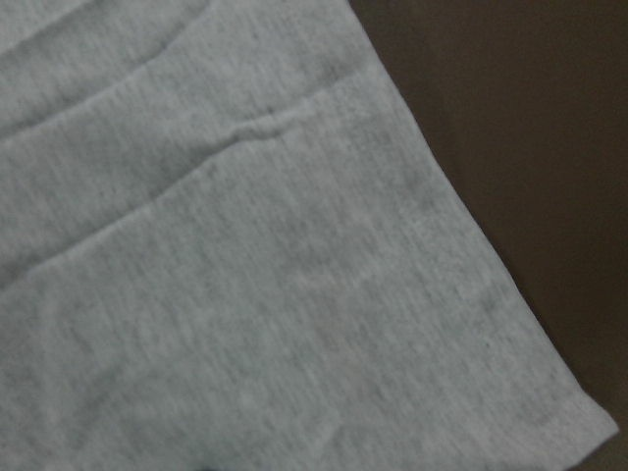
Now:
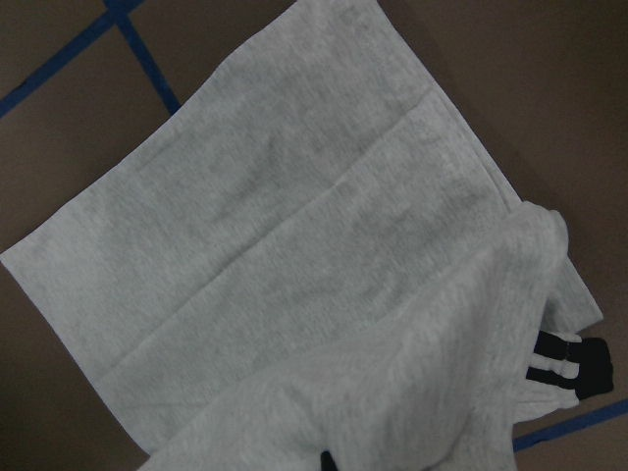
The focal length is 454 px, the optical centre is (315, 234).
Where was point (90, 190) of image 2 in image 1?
out of view
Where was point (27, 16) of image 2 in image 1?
out of view
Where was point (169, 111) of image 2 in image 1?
out of view
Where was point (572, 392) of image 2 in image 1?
out of view
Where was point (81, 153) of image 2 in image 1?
out of view
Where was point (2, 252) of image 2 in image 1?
out of view
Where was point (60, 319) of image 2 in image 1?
out of view
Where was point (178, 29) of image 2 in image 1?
out of view
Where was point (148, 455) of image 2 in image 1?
out of view
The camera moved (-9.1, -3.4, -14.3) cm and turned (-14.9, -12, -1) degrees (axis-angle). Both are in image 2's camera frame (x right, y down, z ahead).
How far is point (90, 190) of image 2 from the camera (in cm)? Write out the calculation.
Same point in image 1: out of view, so can't triangulate
Depth ≈ 32.2 cm
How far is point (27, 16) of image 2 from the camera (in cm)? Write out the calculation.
Same point in image 1: out of view, so can't triangulate
Depth ≈ 30.7 cm
